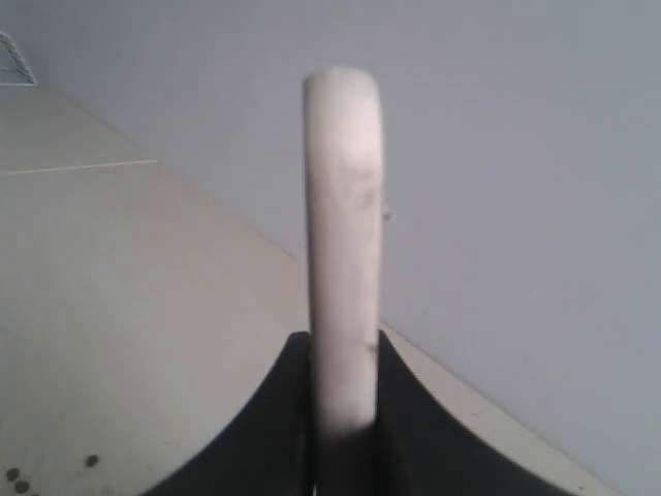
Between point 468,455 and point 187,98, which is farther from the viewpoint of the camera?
point 187,98

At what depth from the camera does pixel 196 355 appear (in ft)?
1.62

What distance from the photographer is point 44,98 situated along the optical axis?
116.4 cm

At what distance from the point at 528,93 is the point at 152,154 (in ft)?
2.23

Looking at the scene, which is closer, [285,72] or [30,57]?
[285,72]

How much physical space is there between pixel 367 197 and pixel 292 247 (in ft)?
2.00

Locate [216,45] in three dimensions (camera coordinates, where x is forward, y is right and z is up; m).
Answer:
(0.708, -0.156, 0.252)

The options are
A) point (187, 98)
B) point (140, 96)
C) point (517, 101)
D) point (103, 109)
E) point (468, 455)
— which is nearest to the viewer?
point (468, 455)

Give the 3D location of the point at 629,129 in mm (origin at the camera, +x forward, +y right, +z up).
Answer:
(375, 219, 72)

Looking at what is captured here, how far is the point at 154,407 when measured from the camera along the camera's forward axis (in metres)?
0.43

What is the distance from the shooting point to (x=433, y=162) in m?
0.50

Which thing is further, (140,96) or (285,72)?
(140,96)

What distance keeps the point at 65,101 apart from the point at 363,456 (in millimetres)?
1280

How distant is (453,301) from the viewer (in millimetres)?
518

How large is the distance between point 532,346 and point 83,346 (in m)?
0.41

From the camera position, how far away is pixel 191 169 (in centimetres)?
82.6

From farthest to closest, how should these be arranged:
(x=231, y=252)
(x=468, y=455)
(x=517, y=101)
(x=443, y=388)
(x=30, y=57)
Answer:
(x=30, y=57) > (x=231, y=252) > (x=443, y=388) > (x=517, y=101) > (x=468, y=455)

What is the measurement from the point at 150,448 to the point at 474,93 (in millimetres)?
399

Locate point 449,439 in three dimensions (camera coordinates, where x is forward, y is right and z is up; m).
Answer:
(0.074, 0.017, -0.031)

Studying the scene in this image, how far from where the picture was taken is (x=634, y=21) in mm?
358

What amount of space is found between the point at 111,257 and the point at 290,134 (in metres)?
0.27

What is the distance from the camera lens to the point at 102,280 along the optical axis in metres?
0.58

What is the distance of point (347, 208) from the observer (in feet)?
0.25
